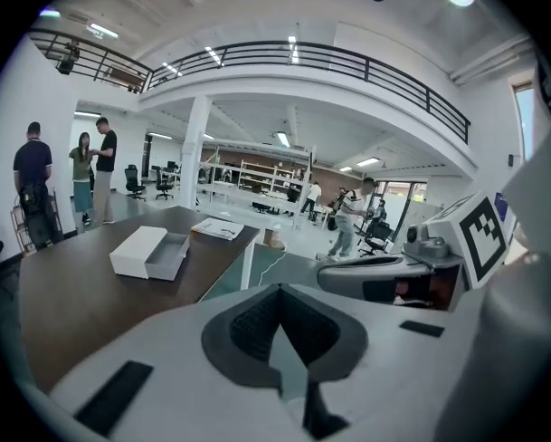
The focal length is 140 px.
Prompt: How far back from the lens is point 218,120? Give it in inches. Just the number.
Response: 132.3

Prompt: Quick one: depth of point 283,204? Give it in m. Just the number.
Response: 2.320

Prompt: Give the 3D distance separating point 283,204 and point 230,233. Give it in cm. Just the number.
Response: 162.7

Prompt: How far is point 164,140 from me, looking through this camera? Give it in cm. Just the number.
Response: 420.1

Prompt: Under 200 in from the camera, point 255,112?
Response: yes

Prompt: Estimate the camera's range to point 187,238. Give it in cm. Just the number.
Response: 56.5

